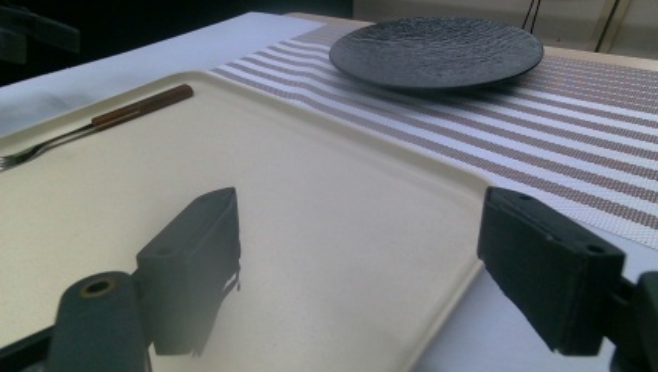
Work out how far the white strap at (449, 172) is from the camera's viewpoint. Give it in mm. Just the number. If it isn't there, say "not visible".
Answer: not visible
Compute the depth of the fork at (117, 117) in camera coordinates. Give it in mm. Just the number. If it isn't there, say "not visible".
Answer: 320
